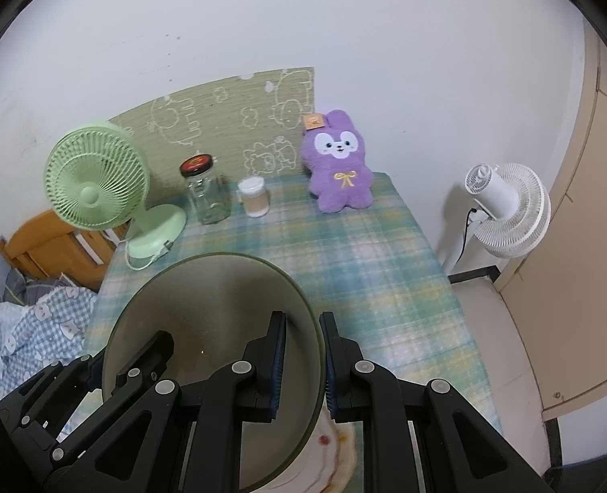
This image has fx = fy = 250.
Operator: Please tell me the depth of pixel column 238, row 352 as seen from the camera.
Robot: approximately 14.5 cm
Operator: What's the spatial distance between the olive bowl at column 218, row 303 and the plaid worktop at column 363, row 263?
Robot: approximately 31.6 cm
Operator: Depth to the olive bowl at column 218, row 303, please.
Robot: approximately 14.5 cm
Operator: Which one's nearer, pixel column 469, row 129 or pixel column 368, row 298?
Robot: pixel column 368, row 298
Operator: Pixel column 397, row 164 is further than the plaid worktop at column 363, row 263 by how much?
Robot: approximately 19.9 cm
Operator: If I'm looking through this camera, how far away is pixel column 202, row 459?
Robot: approximately 3.9 cm
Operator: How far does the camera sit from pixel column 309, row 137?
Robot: approximately 48.2 cm
